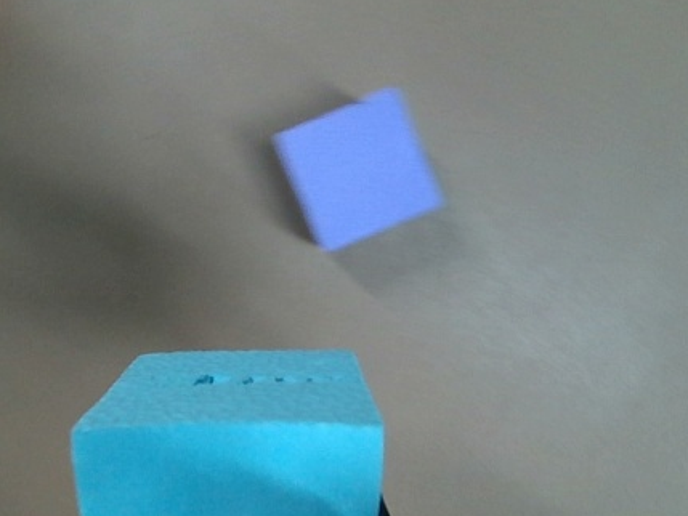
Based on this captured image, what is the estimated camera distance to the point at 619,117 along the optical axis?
1.166ft

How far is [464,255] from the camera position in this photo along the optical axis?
1.164 feet

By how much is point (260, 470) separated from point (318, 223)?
0.184 m

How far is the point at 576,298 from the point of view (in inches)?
14.14

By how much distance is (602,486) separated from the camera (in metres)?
0.365

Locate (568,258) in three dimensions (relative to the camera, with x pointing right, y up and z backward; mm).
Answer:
(124, -1, -358)

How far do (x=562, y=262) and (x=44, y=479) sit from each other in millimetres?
323

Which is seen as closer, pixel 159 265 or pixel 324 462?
pixel 324 462

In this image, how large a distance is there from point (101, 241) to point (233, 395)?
0.241 metres

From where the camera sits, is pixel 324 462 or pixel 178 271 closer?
pixel 324 462

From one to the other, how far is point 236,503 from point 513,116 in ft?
0.956

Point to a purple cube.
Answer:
[355, 170]

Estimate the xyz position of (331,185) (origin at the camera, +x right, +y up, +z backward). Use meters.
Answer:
(-0.007, 0.034, -0.289)

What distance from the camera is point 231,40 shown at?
13.45 inches

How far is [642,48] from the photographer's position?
35.4 cm

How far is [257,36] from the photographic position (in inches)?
13.48

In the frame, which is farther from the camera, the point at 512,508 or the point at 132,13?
the point at 512,508

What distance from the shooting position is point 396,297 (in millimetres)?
354
